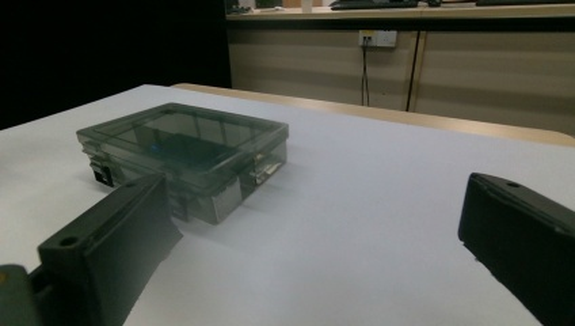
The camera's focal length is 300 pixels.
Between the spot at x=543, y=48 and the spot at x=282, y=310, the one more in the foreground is the spot at x=282, y=310.
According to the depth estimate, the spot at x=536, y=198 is 7 centimeters from the camera.
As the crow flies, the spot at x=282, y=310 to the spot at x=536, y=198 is 16 centimeters.
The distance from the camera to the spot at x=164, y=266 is 22 centimeters.
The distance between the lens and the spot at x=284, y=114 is 48 centimeters.
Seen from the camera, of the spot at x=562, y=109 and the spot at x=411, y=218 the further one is the spot at x=562, y=109.
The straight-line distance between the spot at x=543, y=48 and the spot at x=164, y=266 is 157 centimeters.
